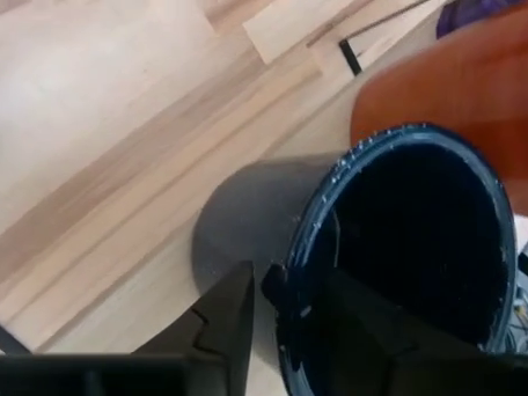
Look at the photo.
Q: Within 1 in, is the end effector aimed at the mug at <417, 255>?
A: no
